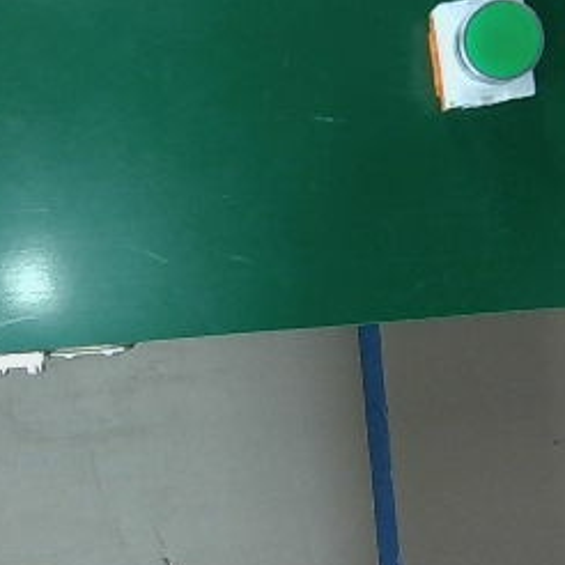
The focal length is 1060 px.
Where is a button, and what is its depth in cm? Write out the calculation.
Position in the image: (483, 49)
Edge pixels: (462, 37), (543, 37)
Apparent size = 543 − 462 = 81 px
True size ≈ 2.8 cm
Depth = focal length × true size ÷ apparent size = 1060 × 2.8 ÷ 81 = 36.6 cm
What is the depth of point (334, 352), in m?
0.49
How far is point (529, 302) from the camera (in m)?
0.42
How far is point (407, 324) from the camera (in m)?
0.49
